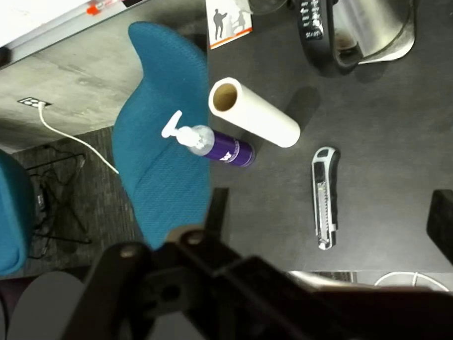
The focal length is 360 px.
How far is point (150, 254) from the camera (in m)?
0.11
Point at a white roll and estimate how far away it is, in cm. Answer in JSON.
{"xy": [262, 117], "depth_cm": 52.8}
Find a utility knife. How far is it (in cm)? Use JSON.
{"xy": [324, 200], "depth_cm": 58.8}
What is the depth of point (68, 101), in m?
1.74
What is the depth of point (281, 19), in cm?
71.1
